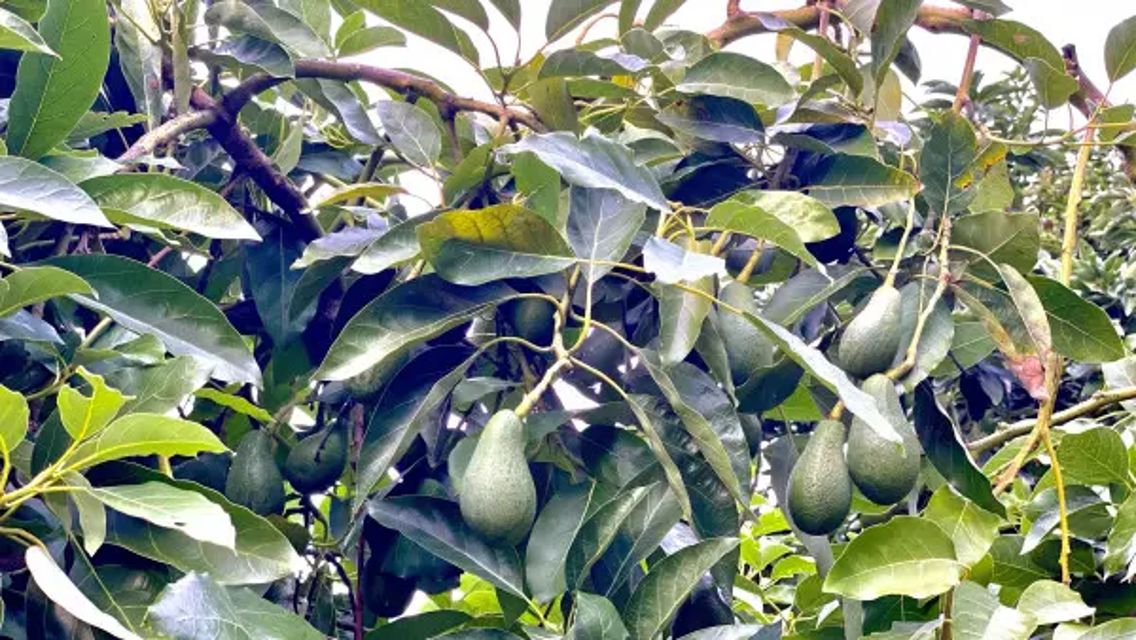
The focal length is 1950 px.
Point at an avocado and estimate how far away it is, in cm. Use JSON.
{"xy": [498, 483], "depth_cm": 142.2}
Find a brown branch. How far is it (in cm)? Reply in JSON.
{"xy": [256, 163], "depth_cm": 174.5}
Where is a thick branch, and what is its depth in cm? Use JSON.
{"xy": [379, 80], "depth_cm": 177.0}
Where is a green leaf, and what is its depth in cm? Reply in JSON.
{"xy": [163, 313], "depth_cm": 151.0}
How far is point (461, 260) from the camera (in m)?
1.489
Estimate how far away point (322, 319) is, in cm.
175.0
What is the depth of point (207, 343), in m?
1.513
